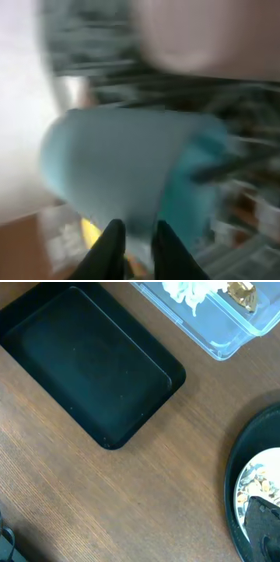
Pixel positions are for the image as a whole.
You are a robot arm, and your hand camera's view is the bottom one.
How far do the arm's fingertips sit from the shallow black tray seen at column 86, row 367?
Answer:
Around 34.9 cm, I'd say.
